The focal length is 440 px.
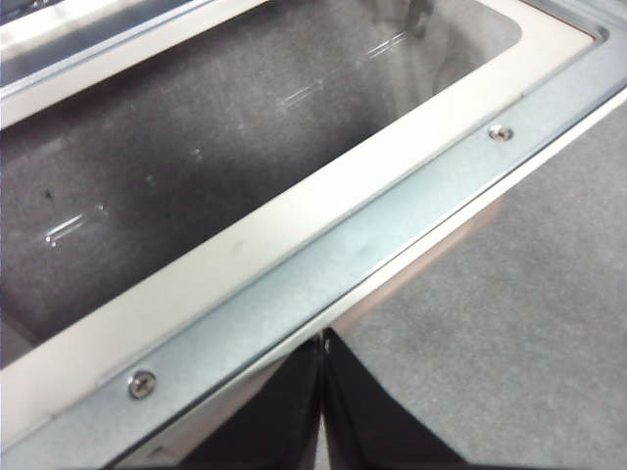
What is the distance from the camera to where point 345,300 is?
0.11 m

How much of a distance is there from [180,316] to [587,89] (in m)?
0.13

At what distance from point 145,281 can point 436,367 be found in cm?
14.6

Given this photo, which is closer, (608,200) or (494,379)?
(494,379)

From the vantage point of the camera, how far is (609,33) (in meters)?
0.15

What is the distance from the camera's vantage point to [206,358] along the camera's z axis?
0.10 metres

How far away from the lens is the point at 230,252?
11.8 cm

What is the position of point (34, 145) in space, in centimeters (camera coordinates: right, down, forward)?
(-13.3, -4.2, 20.9)

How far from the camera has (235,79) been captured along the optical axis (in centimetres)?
23.6

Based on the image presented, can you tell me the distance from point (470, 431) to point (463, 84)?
0.500 ft

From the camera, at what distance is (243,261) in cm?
11.6

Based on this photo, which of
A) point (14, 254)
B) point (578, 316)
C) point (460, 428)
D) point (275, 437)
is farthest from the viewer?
point (578, 316)

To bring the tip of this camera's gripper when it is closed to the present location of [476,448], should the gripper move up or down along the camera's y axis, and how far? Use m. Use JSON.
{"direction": "down", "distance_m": 0.067}

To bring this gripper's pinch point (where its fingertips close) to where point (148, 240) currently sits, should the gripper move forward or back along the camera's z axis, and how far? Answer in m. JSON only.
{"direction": "forward", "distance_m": 0.067}

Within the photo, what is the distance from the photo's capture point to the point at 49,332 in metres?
0.16

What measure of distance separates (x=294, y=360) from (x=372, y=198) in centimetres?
4.9

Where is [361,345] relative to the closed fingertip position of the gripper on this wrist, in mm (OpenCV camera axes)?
(18, 22, 85)

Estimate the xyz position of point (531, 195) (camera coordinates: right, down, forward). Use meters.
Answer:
(0.116, -0.022, 0.246)

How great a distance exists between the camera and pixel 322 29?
0.26m

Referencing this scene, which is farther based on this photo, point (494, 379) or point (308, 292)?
point (494, 379)

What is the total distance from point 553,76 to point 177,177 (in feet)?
0.52

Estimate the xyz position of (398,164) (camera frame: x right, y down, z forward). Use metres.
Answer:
(0.022, -0.021, 0.128)

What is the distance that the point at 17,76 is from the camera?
8.52 inches

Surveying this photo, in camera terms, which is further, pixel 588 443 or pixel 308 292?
pixel 588 443

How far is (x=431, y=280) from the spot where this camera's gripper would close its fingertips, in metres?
0.11

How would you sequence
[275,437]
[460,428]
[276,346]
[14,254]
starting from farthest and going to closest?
[460,428], [14,254], [276,346], [275,437]

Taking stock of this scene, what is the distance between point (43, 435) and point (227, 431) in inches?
1.95
